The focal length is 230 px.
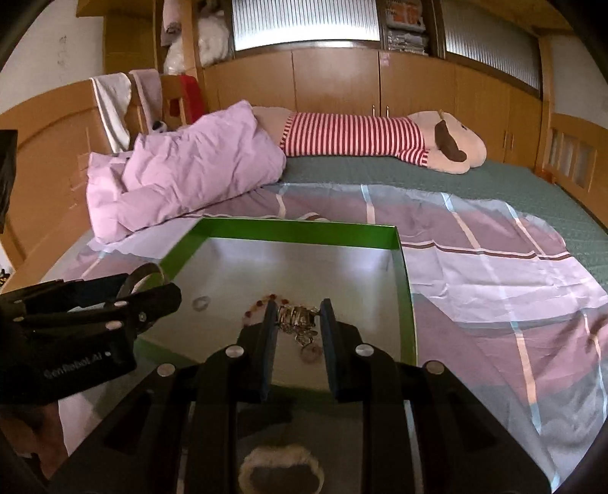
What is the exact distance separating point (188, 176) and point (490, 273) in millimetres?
617

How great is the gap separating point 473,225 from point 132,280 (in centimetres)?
54.3

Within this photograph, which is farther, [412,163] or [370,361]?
[412,163]

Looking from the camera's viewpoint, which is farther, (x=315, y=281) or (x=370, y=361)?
(x=315, y=281)

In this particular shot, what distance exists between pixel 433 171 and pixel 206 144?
68.6cm

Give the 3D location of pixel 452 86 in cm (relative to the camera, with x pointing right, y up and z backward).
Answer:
(70.5, 74.5, -71.6)

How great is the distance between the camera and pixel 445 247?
1.108 ft

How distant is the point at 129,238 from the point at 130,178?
0.17 meters

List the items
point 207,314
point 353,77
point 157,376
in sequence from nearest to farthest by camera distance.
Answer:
point 157,376 → point 207,314 → point 353,77

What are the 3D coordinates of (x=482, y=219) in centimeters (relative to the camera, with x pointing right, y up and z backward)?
(39.9, 6.1, -39.8)

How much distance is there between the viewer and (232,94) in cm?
91.5

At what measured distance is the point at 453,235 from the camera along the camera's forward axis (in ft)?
1.20

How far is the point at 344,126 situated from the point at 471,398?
87.3 centimetres

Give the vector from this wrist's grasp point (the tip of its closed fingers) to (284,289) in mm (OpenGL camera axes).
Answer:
(-22, -17, -166)

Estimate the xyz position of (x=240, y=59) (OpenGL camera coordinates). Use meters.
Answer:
(-0.282, 0.878, -0.803)

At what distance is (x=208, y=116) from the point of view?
572mm

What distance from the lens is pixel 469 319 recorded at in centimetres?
22.3

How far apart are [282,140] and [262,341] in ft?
2.66

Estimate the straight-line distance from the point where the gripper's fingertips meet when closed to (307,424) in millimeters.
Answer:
122

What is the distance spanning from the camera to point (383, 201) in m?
0.47

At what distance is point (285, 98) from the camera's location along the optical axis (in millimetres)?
911

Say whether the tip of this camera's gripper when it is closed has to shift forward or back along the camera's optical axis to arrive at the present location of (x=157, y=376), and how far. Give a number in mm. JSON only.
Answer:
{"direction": "back", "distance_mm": 72}

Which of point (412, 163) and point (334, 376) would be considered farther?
point (412, 163)

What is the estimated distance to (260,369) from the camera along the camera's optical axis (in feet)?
0.23

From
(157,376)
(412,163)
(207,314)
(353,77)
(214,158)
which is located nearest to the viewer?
(157,376)

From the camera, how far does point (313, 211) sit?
0.46 meters

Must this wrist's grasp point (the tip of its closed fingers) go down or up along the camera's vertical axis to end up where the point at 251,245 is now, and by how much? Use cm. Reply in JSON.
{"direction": "up", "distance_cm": 3.8}
